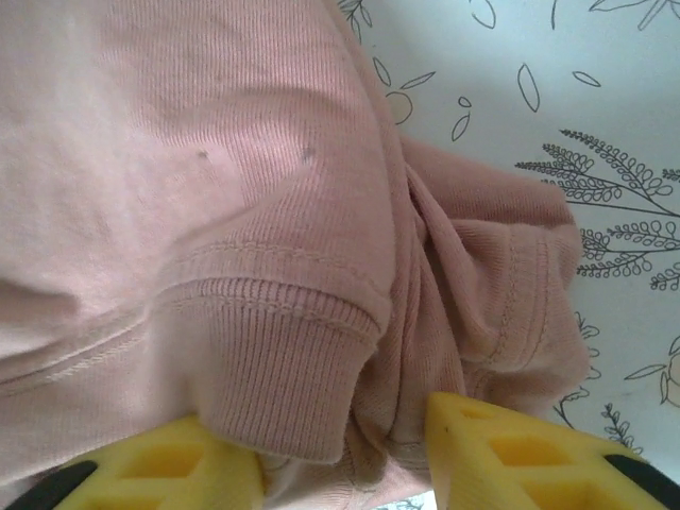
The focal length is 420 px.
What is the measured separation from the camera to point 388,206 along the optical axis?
0.083 metres

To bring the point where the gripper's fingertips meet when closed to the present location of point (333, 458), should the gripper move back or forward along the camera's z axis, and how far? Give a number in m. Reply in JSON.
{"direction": "back", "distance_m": 0.024}

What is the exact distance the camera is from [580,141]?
105 millimetres

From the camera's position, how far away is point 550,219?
10.2cm

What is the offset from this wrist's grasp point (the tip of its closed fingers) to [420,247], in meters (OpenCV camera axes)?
(0.016, -0.037, 0.002)

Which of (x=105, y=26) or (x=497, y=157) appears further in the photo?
(x=497, y=157)

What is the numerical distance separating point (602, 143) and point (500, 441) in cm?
7.8

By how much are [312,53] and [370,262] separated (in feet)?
0.147

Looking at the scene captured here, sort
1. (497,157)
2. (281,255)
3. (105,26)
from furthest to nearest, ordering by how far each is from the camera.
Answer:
(497,157)
(105,26)
(281,255)

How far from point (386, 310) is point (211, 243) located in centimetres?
3.3

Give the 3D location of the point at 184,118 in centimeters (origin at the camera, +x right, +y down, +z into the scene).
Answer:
(-3.3, -2.8, 8.6)

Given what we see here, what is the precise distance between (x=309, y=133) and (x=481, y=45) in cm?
6.4

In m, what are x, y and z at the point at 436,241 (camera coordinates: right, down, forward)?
(0.021, -0.003, 0.095)

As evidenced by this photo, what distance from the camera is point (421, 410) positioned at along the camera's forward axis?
0.089 metres

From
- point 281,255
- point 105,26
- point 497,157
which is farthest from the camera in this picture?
point 497,157

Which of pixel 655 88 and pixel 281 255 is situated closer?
pixel 281 255

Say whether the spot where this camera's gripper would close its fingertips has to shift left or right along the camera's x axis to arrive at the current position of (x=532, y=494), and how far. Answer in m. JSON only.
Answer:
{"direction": "right", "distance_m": 0.026}

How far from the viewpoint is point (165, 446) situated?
7.0cm

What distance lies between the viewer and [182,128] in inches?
3.39

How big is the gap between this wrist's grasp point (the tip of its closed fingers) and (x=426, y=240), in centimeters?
4.3

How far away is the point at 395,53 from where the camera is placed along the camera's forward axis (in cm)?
11.7

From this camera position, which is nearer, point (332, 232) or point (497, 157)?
point (332, 232)

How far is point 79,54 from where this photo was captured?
0.305ft

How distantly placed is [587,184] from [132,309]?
0.119 meters

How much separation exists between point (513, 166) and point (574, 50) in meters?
0.033

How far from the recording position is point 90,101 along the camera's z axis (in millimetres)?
95

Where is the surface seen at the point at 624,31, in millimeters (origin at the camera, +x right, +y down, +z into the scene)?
(70, -56, 102)
